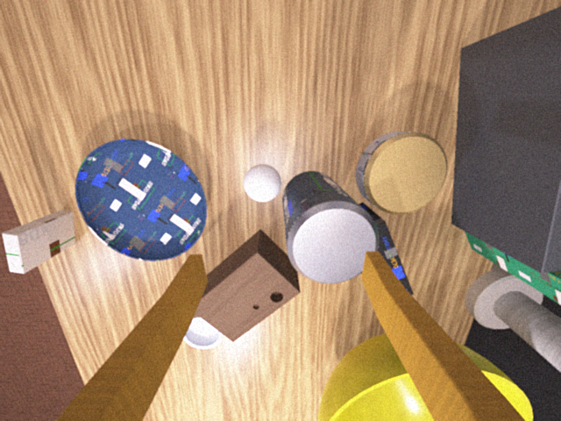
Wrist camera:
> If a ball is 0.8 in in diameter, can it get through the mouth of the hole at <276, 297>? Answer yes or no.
No
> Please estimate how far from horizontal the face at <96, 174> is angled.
32°
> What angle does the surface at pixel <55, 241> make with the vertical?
0°
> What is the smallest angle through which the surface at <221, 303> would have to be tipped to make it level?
0°
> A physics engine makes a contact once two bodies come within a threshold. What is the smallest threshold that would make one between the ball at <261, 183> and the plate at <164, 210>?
1.8 in
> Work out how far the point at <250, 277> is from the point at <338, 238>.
4.8 in
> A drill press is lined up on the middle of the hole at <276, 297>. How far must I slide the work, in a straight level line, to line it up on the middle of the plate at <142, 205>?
6.8 in
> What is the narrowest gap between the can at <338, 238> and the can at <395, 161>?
0.9 in
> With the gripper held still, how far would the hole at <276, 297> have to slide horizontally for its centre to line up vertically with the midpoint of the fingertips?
3.8 in
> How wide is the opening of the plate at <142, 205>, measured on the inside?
5.4 in
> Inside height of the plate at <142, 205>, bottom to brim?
0.6 in
